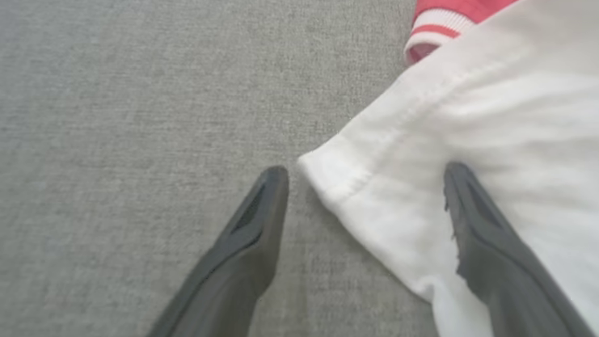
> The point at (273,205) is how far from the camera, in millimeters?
Approx. 93 millimeters
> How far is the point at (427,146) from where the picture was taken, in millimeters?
Approx. 106 millimeters
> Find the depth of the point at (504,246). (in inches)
Approx. 2.8 inches
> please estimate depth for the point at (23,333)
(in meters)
Approx. 0.104 meters
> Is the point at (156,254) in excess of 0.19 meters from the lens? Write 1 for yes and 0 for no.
0
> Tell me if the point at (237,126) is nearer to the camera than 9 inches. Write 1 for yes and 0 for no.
1
